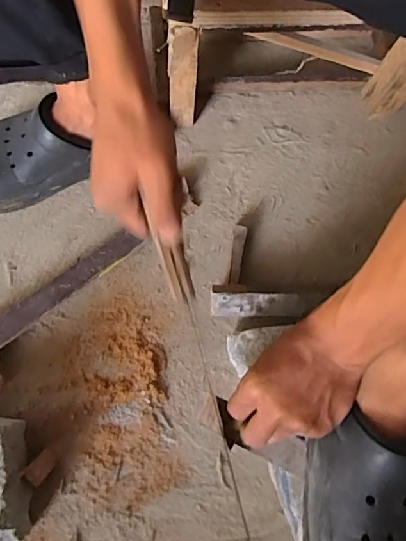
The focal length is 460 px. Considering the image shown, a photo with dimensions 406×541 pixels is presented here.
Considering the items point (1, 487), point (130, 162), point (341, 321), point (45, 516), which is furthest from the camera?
point (45, 516)

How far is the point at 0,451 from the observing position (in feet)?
1.524

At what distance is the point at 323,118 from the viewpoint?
2.147 ft

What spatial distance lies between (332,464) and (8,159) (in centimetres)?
46.0

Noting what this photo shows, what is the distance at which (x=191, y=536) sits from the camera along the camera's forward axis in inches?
20.70

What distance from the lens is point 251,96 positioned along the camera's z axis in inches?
25.68

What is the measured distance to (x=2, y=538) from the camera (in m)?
0.460

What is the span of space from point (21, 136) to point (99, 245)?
0.166 meters

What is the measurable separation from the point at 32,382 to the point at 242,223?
31.8 centimetres

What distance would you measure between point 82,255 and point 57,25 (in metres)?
0.275

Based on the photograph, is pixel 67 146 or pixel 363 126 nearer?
pixel 67 146

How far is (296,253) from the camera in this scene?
60.2cm

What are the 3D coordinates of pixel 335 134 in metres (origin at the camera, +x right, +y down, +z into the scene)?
(0.190, -0.196, 0.649)

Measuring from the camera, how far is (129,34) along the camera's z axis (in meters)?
0.294

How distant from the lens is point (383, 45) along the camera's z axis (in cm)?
65.6

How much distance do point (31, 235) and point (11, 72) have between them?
20.7cm

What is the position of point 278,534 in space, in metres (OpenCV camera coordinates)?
(0.077, 0.271, 0.533)

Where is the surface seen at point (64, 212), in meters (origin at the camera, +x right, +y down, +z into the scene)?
(-0.182, -0.077, 0.593)

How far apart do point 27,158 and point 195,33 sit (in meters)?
0.245

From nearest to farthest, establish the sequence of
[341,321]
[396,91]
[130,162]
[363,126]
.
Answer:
[130,162] → [341,321] → [396,91] → [363,126]

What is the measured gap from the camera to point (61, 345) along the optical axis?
559 mm

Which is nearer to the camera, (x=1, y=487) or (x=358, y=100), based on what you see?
(x=1, y=487)

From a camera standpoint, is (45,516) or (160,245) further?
(45,516)
